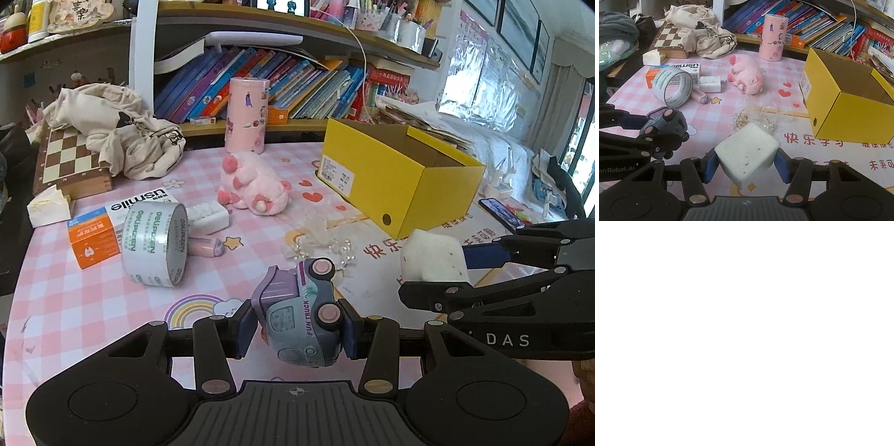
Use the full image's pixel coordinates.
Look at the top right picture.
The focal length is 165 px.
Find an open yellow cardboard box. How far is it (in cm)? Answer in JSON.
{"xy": [855, 109], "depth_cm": 25.0}
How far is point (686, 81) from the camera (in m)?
0.347
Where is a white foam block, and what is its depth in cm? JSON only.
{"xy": [748, 155], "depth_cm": 12.7}
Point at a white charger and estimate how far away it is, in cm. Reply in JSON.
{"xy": [711, 83], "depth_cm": 37.2}
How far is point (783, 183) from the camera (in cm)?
23.7
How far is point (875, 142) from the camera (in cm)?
30.8
